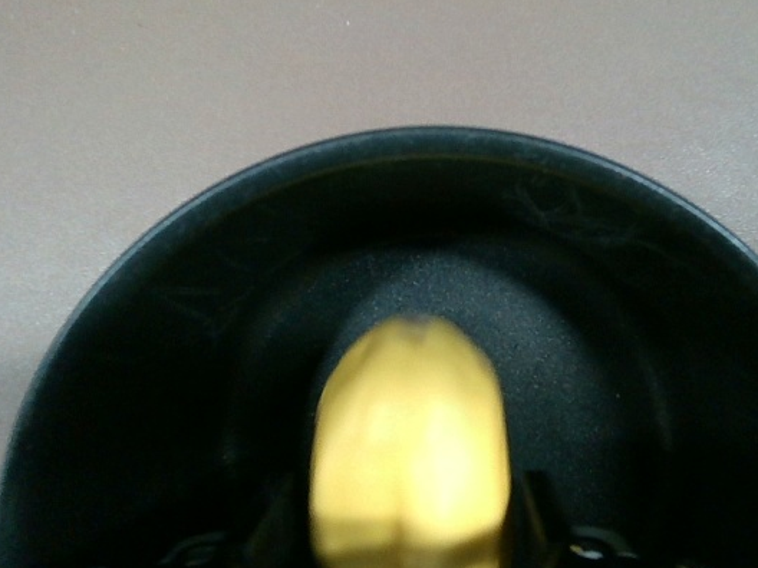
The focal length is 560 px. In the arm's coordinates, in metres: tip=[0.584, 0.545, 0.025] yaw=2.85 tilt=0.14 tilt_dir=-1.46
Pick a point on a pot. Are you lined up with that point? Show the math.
Pot: pixel (643, 306)
Where the gripper would land: (408, 494)
Offset right in the image ≈ 0.072 m
Offset up in the image ≈ 0.054 m
Image right, in the arm's axes = (cos(yaw), sin(yaw)) = (cos(2.85), sin(2.85)) = (-0.958, 0.287)
Image up, in the arm's axes = (-sin(yaw), cos(yaw)) = (-0.287, -0.958)
Move = offset right × image right + offset up × image up = 0.072 × (-0.958, 0.287) + 0.054 × (-0.287, -0.958) = (-0.084, -0.031) m
Target = tip + move = (0.584, 0.545) + (-0.084, -0.031) = (0.500, 0.514) m
Distance to move = √((-0.084)² + (-0.031)²) = 0.090 m
Lined up (within 0.02 m)? 0.090 ≥ 0.02, so no
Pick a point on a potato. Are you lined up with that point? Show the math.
Potato: pixel (406, 448)
Where the gripper would land: (408, 494)
Offset right in the image ≈ 0.004 m
Offset up in the image ≈ 0.023 m
Image right, in the arm's axes = (cos(yaw), sin(yaw)) = (cos(2.85), sin(2.85)) = (-0.958, 0.287)
Image up, in the arm's axes = (-sin(yaw), cos(yaw)) = (-0.287, -0.958)
Move = offset right × image right + offset up × image up = 0.004 × (-0.958, 0.287) + 0.023 × (-0.287, -0.958) = (-0.010, -0.021) m
Target = tip + move = (0.584, 0.545) + (-0.010, -0.021) = (0.574, 0.524) m
Distance to move = √((-0.010)² + (-0.021)²) = 0.023 m
Lined up (within 0.02 m)? 0.023 ≥ 0.02, so no
